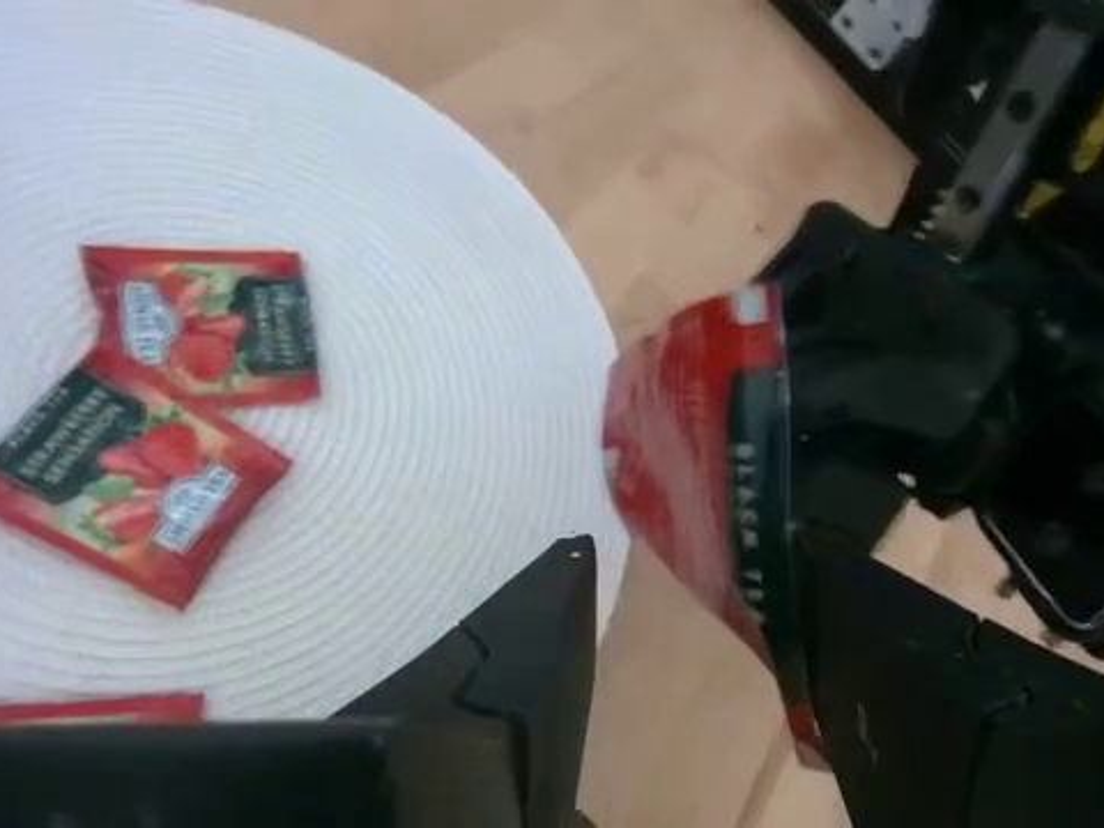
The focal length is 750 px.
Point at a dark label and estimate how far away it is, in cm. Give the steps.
Pixel: (88, 417)
Endpoints: (35, 408), (98, 465)
Apparent size = sqrt((98 - 35)^2 + (465 - 408)^2) = 85 px
Actual size: about 2.6 cm
Distance from the camera = focal length * actual size / apparent size = 750 * 2.6 / 85 = 22.9 cm
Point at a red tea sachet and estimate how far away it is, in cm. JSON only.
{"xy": [205, 309], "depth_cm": 27.8}
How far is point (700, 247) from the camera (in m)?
0.42
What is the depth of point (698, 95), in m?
0.47
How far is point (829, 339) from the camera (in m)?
0.17
